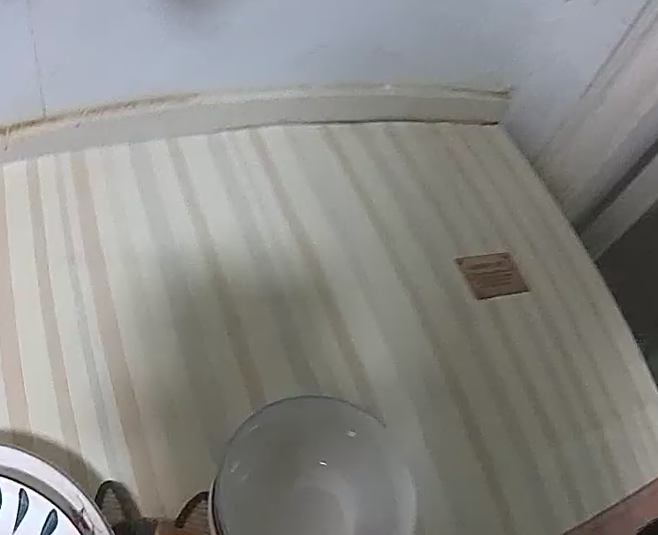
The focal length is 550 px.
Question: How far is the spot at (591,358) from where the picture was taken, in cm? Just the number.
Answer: 50

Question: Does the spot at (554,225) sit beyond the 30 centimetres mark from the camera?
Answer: yes

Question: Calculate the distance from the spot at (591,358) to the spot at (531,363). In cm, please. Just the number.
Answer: 8

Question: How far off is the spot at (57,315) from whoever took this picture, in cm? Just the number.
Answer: 38

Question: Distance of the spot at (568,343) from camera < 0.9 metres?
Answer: yes

